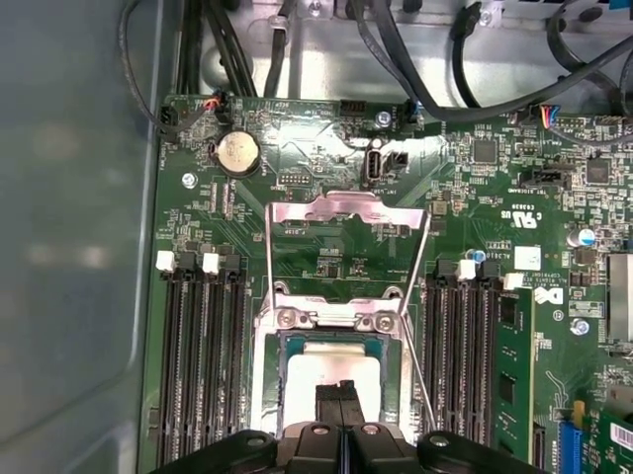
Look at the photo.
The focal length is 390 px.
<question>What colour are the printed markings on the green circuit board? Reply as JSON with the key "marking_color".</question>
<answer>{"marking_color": "white"}</answer>
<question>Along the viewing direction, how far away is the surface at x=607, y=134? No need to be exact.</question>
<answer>198 mm</answer>
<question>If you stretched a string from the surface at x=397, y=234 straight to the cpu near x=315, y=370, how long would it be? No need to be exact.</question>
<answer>76 mm</answer>
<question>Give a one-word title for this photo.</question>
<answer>Motherboard</answer>
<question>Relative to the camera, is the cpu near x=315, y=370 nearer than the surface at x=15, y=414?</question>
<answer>no</answer>
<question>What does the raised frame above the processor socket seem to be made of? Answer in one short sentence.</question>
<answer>It seems to be made of shiny, silvery metal.</answer>
